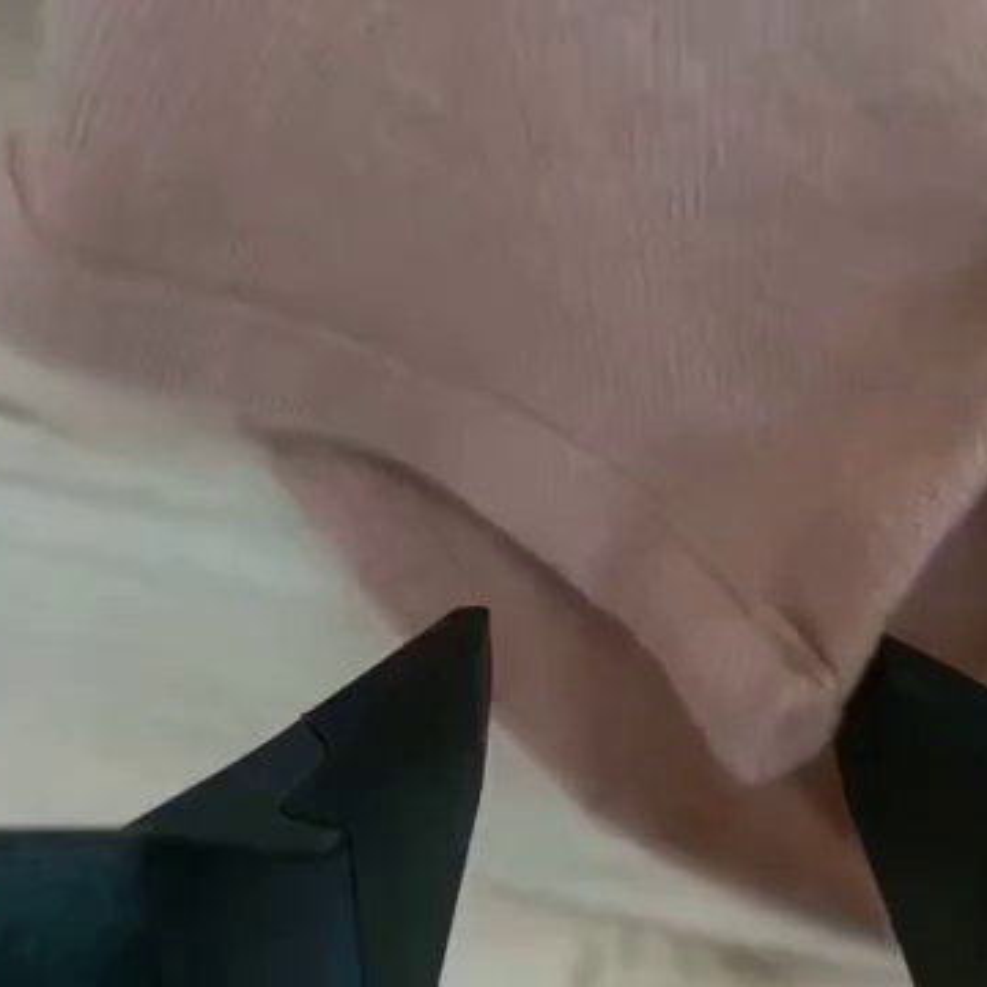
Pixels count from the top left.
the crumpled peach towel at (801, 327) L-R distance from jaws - right: 0.017 m
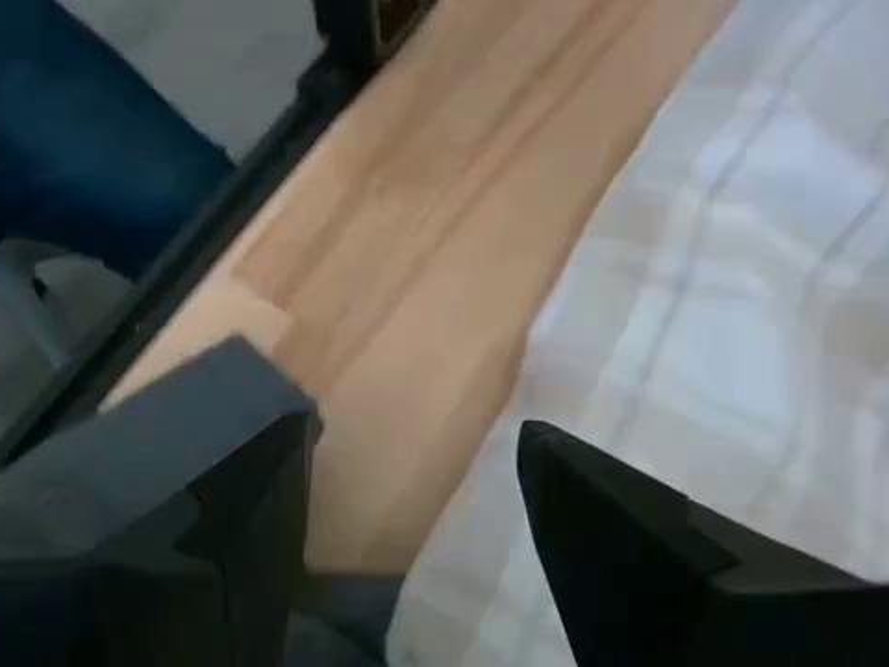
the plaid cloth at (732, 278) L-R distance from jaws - right: 0.108 m
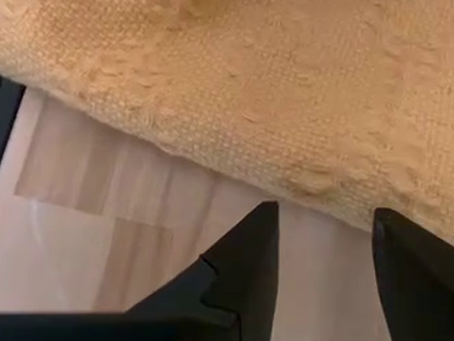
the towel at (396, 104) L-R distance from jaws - right: 0.021 m
